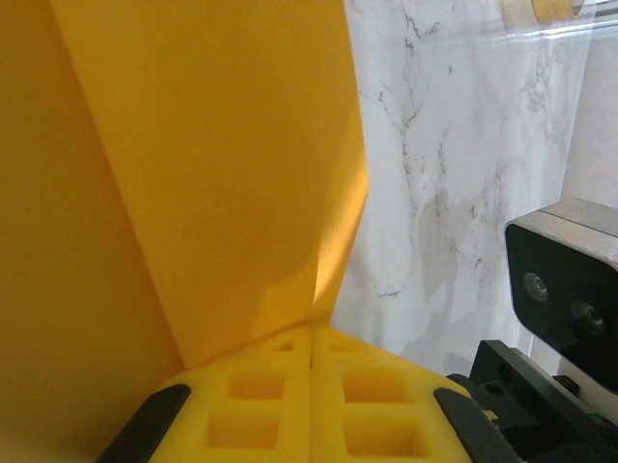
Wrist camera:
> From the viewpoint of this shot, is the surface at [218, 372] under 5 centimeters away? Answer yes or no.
no
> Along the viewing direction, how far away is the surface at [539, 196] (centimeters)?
about 39.5 centimeters
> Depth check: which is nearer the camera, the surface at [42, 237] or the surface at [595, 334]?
the surface at [42, 237]
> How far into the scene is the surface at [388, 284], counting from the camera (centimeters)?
about 13.9 centimeters
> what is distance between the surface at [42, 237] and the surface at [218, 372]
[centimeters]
about 3.7 centimeters
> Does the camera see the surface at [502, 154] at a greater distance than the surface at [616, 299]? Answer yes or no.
yes
